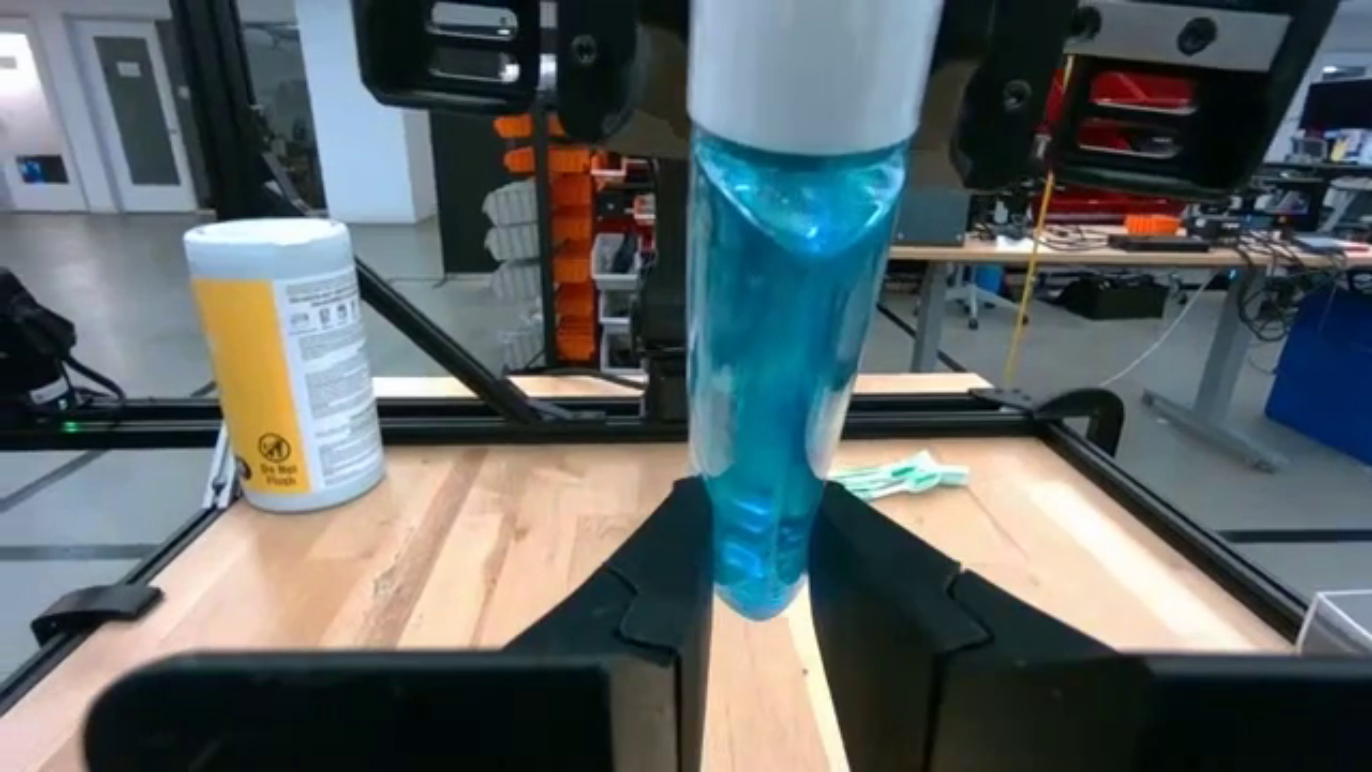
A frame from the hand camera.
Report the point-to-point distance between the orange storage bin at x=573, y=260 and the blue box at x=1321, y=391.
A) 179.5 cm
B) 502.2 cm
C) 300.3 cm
C
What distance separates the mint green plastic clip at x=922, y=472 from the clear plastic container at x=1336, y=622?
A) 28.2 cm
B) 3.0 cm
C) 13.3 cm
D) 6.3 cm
A
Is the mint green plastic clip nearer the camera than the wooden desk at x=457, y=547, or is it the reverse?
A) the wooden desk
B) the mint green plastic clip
A
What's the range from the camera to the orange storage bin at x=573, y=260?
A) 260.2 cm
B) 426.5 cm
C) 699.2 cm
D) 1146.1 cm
A
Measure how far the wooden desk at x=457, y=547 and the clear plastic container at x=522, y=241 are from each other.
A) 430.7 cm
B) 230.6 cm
B
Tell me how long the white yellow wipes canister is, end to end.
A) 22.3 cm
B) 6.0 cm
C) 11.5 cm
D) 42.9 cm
A
